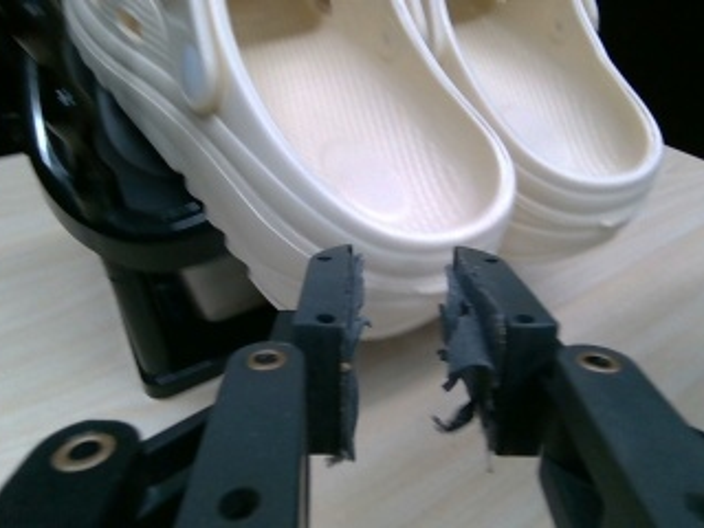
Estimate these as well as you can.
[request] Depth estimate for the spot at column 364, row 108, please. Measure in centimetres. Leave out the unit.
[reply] 18.4
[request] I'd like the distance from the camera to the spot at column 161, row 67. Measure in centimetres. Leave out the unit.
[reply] 16.4
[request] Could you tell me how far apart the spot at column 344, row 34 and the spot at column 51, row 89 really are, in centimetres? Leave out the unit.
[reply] 11.3
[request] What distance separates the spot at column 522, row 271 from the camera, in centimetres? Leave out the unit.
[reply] 33.2
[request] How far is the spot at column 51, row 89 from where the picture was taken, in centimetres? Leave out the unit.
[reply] 15.8
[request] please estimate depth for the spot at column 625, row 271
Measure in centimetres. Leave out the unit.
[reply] 33.5
